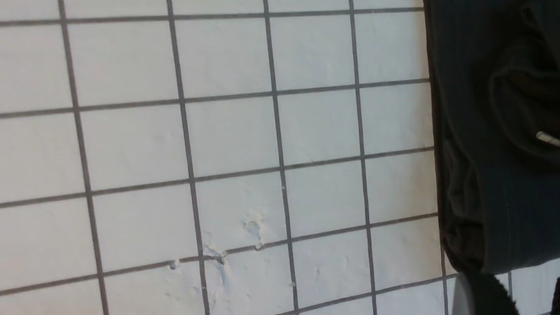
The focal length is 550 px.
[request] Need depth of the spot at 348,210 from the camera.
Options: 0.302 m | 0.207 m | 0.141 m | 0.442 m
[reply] 0.302 m
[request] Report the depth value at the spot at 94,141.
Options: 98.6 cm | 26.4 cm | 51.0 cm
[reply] 26.4 cm
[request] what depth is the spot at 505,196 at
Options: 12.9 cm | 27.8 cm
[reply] 27.8 cm
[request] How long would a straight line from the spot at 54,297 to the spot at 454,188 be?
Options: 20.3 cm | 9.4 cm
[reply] 20.3 cm
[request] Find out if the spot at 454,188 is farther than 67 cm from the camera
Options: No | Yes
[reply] No
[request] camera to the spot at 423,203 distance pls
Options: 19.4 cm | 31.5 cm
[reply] 31.5 cm
